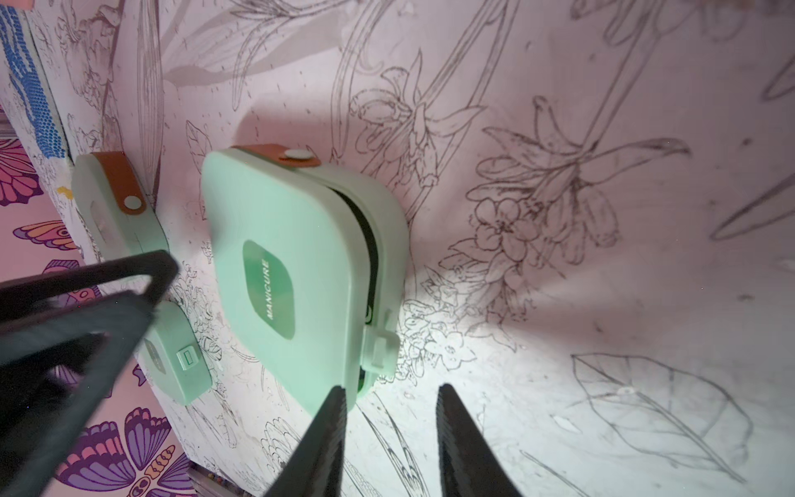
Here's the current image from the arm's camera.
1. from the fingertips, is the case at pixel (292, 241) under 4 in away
yes
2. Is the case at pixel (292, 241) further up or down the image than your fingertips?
up
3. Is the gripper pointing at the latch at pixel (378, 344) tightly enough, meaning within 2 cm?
yes
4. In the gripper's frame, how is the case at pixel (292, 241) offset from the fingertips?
left by 0.039 m; up by 0.040 m; forward by 0.034 m
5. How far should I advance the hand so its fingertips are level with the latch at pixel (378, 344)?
0.017 m
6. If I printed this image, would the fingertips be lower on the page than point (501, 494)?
no
